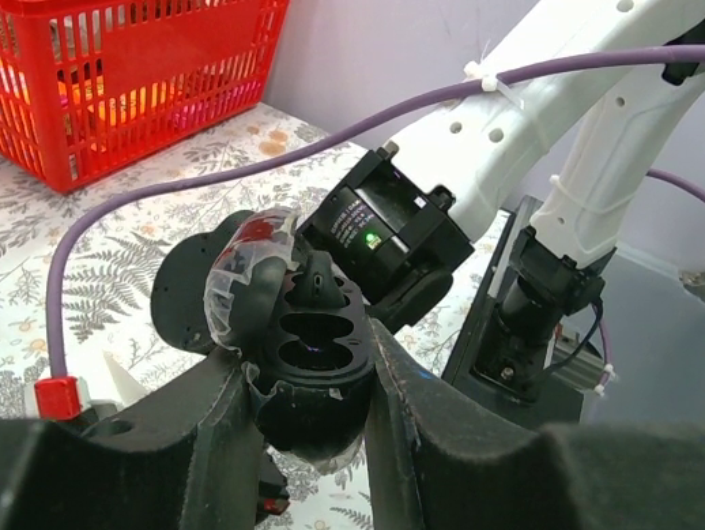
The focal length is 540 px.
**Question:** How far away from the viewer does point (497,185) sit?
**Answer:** The depth is 29.1 centimeters.

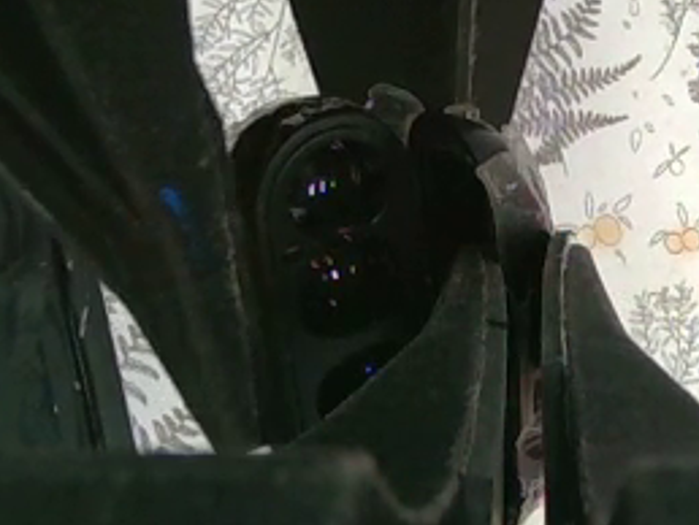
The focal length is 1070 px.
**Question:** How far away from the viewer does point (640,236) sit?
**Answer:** The depth is 43.3 centimeters.

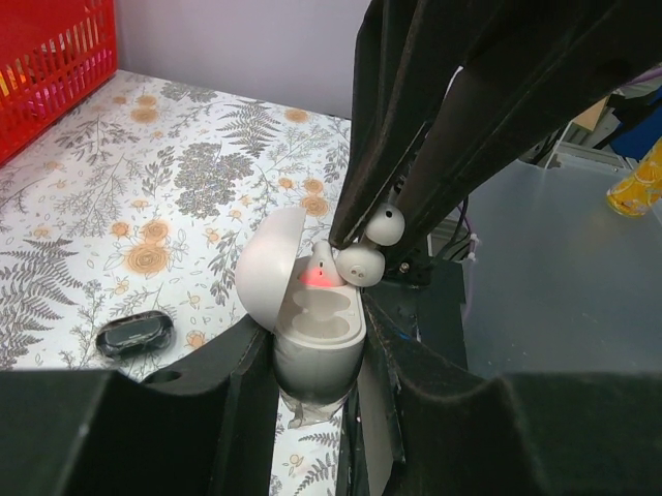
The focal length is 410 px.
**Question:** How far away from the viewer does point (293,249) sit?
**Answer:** The depth is 10.0 centimeters.

